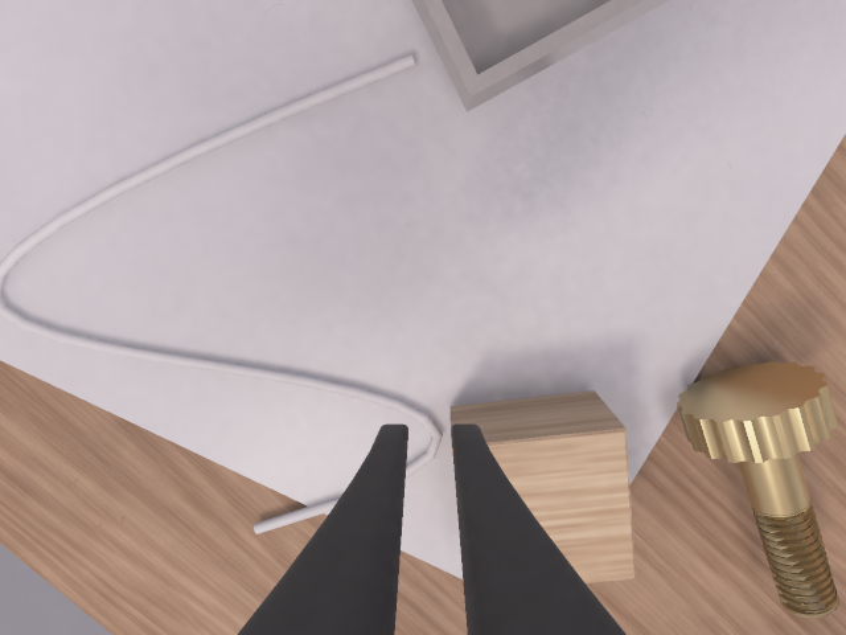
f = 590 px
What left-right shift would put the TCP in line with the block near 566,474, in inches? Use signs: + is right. 1.8
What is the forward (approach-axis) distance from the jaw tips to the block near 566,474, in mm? 46
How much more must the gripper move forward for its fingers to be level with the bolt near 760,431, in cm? 4.3
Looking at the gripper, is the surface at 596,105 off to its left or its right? right
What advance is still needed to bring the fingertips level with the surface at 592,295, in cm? 8.9
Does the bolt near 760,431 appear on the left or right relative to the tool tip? right
